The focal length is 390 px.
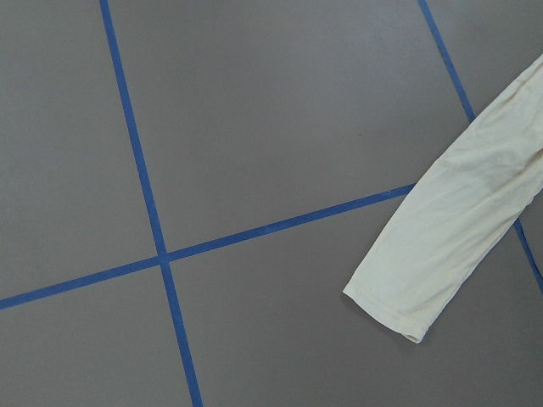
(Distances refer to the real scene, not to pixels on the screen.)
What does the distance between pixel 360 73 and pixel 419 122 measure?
0.096 meters

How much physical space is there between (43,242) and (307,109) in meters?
0.337

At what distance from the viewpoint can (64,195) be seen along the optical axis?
0.445m

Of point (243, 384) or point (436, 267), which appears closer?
point (243, 384)

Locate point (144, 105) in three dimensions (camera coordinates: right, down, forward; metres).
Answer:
(-0.152, -0.120, 0.473)

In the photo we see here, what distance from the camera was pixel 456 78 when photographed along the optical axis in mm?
500

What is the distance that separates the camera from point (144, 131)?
0.466m

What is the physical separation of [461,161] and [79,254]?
1.479 ft

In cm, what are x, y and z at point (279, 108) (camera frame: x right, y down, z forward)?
(0.9, -11.8, 48.0)

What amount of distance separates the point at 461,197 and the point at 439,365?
0.626ft

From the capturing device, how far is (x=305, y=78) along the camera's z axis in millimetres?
491

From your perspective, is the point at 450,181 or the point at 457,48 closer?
the point at 450,181

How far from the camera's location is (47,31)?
48.8 cm

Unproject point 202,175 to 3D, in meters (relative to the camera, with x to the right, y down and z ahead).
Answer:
(-0.081, -0.036, 0.458)

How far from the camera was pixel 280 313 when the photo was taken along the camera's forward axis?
1.405 ft

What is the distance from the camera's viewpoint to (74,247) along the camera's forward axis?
43.3 cm

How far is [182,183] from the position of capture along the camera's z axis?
454 mm

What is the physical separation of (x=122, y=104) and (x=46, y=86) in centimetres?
9.5

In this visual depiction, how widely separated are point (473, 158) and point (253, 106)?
270 millimetres

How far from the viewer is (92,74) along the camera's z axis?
1.571 feet

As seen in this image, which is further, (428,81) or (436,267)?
(428,81)

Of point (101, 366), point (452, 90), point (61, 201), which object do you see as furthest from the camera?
point (452, 90)

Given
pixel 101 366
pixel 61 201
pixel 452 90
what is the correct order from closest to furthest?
pixel 101 366
pixel 61 201
pixel 452 90
